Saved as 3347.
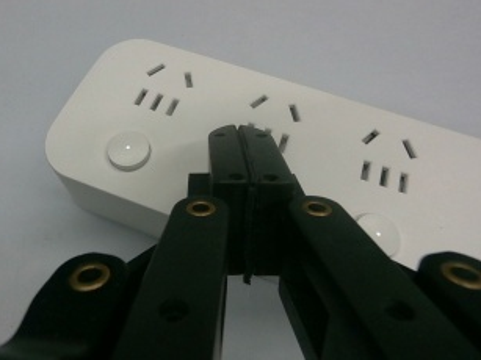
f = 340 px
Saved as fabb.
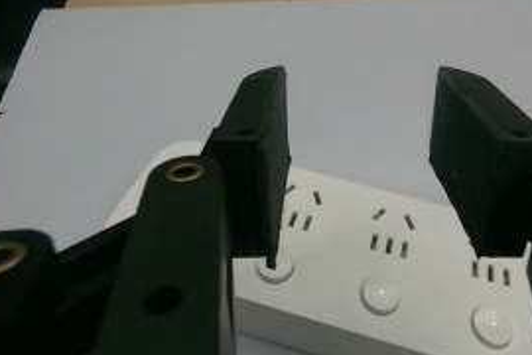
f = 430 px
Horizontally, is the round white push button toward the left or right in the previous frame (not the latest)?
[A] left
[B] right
A
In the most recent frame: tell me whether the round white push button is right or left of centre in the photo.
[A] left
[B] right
B
